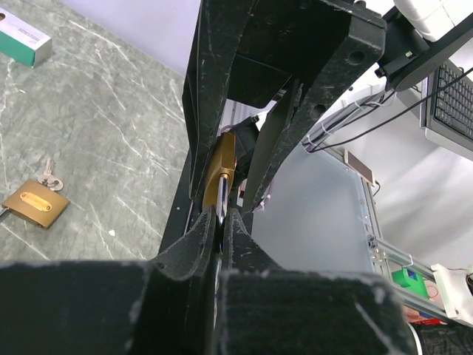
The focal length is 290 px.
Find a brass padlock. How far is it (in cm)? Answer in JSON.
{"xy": [33, 203], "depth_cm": 36.0}
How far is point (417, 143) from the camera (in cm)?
94.3
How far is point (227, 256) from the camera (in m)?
0.08
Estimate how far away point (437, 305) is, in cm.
76.9
